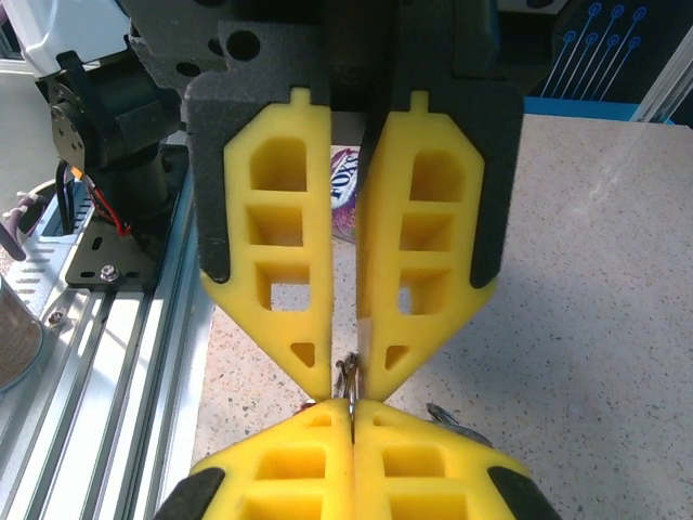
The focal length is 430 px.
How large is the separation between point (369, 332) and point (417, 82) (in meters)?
0.05

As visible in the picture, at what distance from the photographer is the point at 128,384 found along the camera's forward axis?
0.30m

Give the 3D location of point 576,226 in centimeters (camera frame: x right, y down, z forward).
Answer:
(25.8, -4.2, 47.6)

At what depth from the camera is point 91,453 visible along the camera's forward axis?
0.27m

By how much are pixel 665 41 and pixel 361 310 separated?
2.722ft

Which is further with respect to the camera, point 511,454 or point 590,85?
point 590,85

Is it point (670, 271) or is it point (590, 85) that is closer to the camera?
point (670, 271)

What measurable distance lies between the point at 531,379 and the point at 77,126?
1.268ft

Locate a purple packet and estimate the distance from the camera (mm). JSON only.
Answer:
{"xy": [344, 202], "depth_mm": 415}

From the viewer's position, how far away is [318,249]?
0.271 feet

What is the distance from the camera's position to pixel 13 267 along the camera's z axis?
1.153ft

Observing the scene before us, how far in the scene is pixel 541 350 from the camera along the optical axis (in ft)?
1.18

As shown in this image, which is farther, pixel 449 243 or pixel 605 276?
pixel 605 276

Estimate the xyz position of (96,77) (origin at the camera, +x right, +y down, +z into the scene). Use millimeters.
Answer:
(-171, -127, 285)

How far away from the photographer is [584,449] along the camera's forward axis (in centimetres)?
30.6

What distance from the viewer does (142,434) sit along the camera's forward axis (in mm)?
280

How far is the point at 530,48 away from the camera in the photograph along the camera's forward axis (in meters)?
0.10

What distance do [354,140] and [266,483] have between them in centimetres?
9.9
